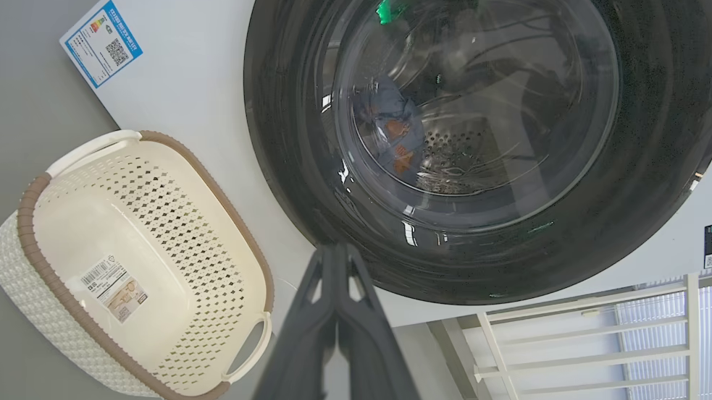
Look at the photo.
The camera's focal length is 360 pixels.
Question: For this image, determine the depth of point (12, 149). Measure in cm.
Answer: ~37.4 cm

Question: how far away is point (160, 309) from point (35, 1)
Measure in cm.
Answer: ~44.7 cm

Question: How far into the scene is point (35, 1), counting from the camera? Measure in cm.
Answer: ~42.8 cm

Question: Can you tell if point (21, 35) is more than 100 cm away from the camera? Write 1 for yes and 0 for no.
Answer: 0

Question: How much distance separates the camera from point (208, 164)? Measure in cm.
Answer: ~47.2 cm

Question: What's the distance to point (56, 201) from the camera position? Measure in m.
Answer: ~0.395 m

